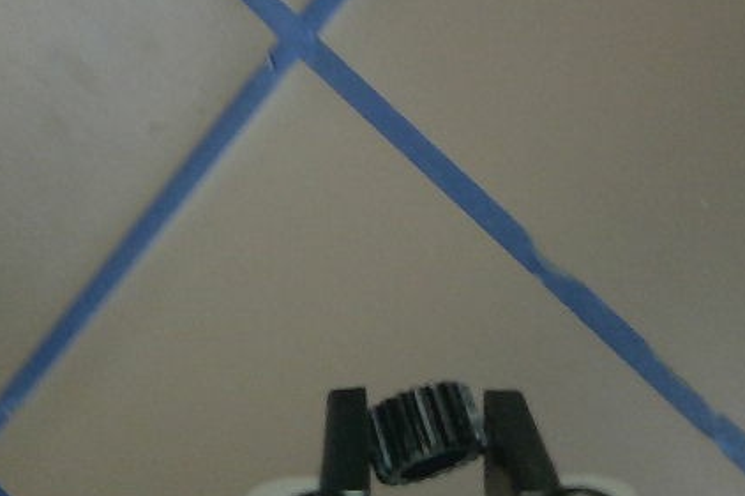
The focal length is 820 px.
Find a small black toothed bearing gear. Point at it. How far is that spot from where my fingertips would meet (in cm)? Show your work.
Where the fingertips would meet: pixel (425, 442), depth ≈ 16.0 cm
Small black toothed bearing gear: pixel (428, 436), depth ≈ 13.7 cm
Ahead = object depth - fingertip depth = 13.7 - 16.0 = -2.3 cm
Right of the fingertips ≈ -0.1 cm
Down from the fingertips ≈ -0.9 cm
Total distance = √(ahead² + right² + down²) = √((-2.3)² + (-0.1)² + (-0.9)²) = 2.5 cm
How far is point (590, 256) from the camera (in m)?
0.274
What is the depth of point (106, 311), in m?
0.328
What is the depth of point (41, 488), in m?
0.349
